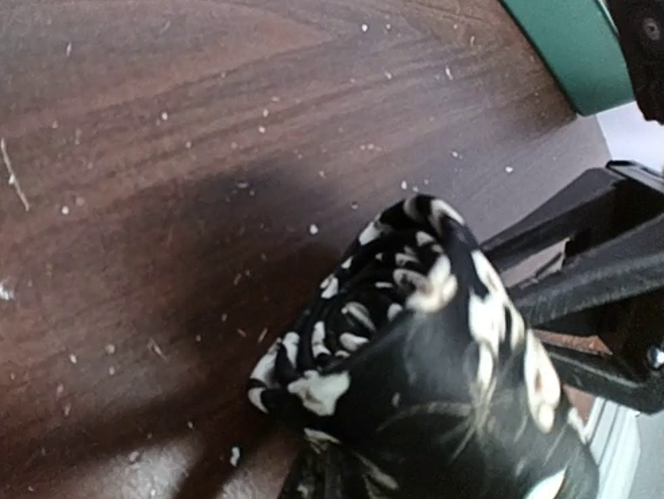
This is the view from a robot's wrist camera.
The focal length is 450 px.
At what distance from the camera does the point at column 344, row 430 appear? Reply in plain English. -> The point at column 344, row 430 is at a depth of 7.4 cm.
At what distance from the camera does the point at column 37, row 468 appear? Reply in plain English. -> The point at column 37, row 468 is at a depth of 7.6 cm.
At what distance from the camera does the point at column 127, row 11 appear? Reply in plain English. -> The point at column 127, row 11 is at a depth of 11.4 cm.
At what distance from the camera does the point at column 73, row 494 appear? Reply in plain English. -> The point at column 73, row 494 is at a depth of 7.9 cm.
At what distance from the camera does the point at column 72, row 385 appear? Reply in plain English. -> The point at column 72, row 385 is at a depth of 8.6 cm.
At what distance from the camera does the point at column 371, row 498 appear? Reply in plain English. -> The point at column 371, row 498 is at a depth of 7.3 cm.
